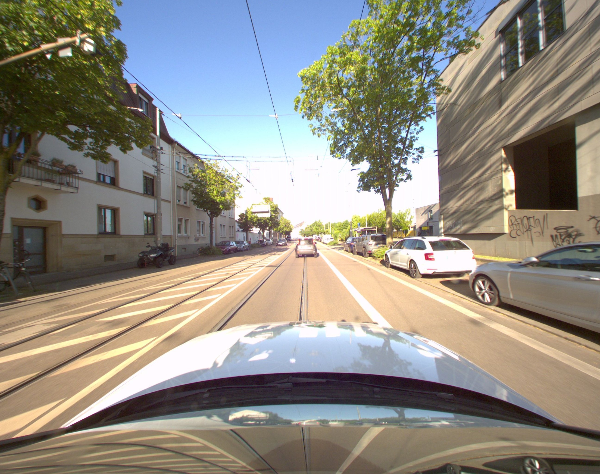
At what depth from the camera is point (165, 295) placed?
20.5 feet

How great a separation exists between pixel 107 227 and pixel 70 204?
3.02 metres

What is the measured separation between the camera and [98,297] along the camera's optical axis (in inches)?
253

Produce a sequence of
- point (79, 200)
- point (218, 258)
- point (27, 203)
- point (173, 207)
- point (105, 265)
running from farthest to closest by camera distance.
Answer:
point (173, 207) → point (218, 258) → point (105, 265) → point (79, 200) → point (27, 203)

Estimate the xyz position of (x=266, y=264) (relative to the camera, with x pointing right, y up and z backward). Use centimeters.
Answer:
(-213, -163, -1275)

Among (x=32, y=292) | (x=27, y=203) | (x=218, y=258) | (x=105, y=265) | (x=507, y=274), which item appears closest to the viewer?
(x=507, y=274)

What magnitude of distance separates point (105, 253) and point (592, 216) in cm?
2231

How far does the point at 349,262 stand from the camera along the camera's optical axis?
12934mm

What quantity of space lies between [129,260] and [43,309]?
454 inches

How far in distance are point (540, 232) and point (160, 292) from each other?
14003mm

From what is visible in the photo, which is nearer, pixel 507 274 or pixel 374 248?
pixel 507 274

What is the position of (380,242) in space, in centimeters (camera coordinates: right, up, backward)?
(505, -46, -1486)

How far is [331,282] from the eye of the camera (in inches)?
297

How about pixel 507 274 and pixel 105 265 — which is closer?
pixel 507 274

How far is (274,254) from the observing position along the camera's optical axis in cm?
2114

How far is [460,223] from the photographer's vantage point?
13.3 meters

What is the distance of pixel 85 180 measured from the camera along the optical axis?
1241cm

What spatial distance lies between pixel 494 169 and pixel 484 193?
3.95 feet

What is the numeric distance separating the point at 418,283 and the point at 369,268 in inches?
134

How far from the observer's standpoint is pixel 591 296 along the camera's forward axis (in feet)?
9.91

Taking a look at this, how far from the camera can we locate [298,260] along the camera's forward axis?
15.0m

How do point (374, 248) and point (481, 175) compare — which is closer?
point (481, 175)

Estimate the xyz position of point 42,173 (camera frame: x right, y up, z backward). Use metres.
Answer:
(-12.05, 2.82, -10.34)
